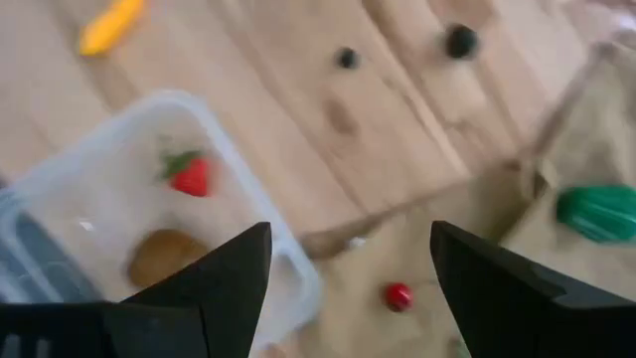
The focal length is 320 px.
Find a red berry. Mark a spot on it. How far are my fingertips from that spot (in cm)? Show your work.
Where the fingertips would meet: pixel (355, 234), depth ≈ 10.9 cm
Red berry: pixel (397, 294), depth ≈ 26.4 cm
Ahead = object depth - fingertip depth = 26.4 - 10.9 = 15.5 cm
Right of the fingertips ≈ 5.0 cm
Down from the fingertips ≈ 7.6 cm
Distance = sqrt(ahead^2 + right^2 + down^2) = sqrt(15.5^2 + 5.0^2 + 7.6^2) = 18.0 cm
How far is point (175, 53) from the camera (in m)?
0.252
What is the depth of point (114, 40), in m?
0.247
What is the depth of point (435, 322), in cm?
28.0
